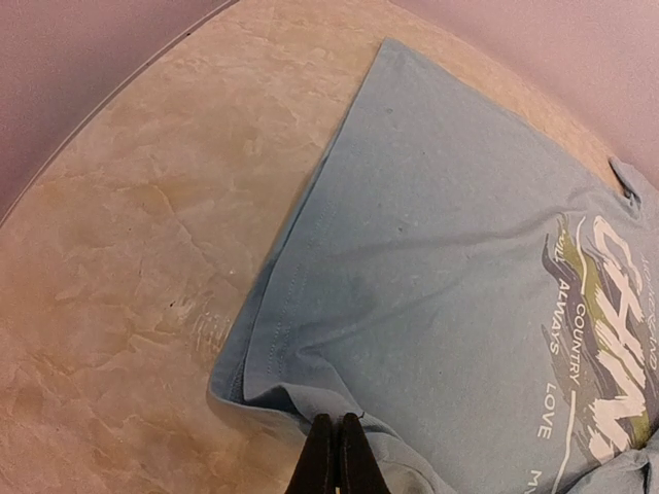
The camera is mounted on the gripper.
Guess how far the spot at (x=333, y=181) is from the lens. Answer: 25 cm
Roughly how much farther back than the spot at (x=441, y=385) is the spot at (x=246, y=47)? Answer: 8 cm
What's the distance to the spot at (x=65, y=329) from the camera position? Answer: 16 cm
Which is nearest the camera out of the spot at (x=430, y=452) and the spot at (x=243, y=197)? Answer: The spot at (x=430, y=452)
Tell me if the spot at (x=229, y=252) is beyond 50 cm from the camera. Answer: Nope
